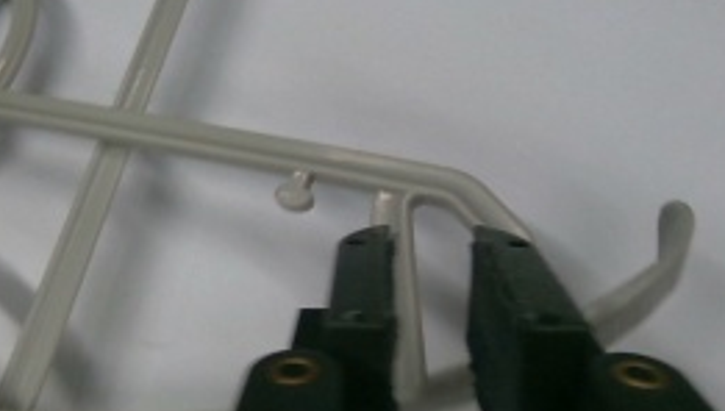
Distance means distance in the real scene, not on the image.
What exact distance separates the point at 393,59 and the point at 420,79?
13 millimetres

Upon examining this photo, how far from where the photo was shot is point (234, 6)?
0.766 feet

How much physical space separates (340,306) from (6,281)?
0.485 feet

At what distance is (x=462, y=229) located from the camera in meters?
0.182

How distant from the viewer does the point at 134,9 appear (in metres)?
0.237

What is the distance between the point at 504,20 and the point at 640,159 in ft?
0.232

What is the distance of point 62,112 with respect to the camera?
20.0 cm

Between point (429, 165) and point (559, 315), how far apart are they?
10.7 centimetres

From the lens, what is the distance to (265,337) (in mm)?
171

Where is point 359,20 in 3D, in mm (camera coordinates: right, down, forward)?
(-1, -68, 225)

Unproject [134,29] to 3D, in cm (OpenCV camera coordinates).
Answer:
(-8.6, -6.7, 23.3)

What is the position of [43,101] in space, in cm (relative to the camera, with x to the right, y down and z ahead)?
(-10.6, -3.4, 20.3)

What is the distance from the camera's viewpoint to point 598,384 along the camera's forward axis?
69 mm

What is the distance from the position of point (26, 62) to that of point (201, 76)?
0.228ft

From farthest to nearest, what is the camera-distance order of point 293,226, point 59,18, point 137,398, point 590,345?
point 59,18 > point 293,226 > point 137,398 > point 590,345

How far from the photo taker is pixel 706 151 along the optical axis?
0.616ft

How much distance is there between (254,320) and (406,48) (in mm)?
110

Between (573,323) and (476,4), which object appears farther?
(476,4)

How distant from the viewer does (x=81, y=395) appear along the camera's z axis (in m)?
0.168

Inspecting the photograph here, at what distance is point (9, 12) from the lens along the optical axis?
24.1cm

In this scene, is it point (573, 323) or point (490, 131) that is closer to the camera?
point (573, 323)

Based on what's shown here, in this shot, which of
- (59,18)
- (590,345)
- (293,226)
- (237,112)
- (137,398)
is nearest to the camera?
(590,345)

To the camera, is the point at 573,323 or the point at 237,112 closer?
the point at 573,323
